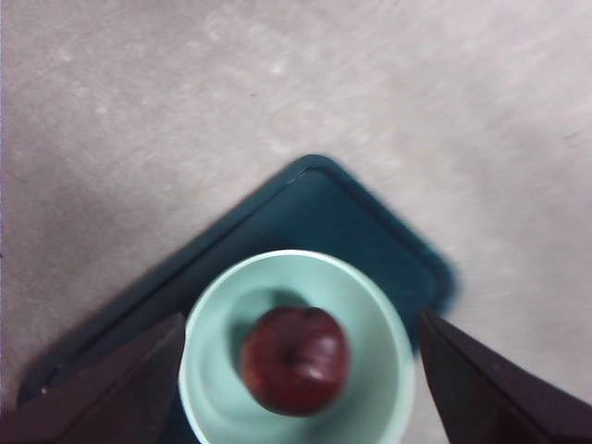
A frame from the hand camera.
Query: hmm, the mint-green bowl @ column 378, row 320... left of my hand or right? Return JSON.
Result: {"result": "right"}
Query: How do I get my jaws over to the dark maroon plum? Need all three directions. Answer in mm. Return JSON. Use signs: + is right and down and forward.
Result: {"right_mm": -5, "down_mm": 78, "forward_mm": 82}
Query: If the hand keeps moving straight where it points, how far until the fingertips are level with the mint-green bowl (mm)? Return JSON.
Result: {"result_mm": 111}
